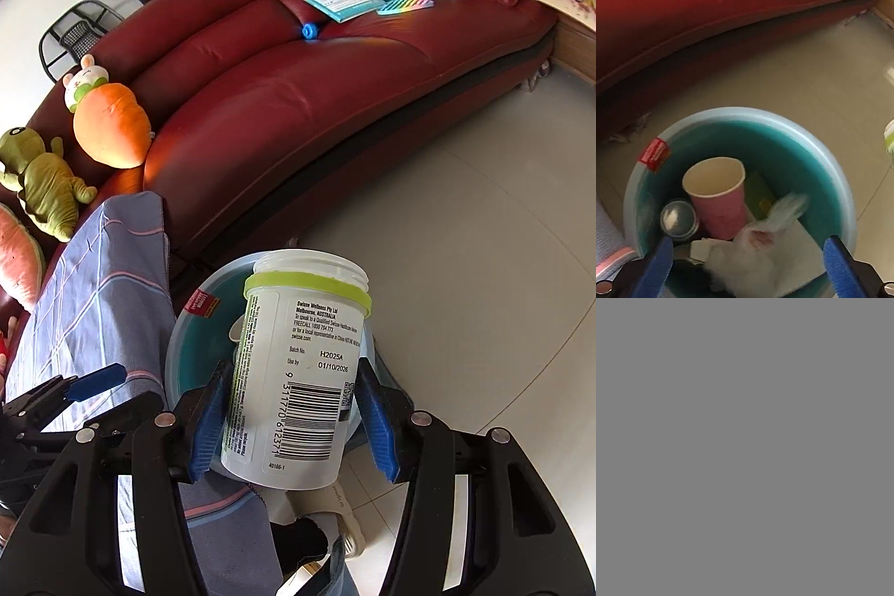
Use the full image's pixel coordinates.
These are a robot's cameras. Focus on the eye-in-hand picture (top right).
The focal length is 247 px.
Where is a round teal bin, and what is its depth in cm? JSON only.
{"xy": [838, 173], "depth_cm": 25.8}
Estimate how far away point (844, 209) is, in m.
0.250
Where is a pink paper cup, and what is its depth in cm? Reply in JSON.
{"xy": [719, 197], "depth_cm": 25.2}
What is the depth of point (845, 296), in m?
0.086
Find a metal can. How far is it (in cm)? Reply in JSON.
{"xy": [678, 218], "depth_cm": 29.8}
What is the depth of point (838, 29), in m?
1.172
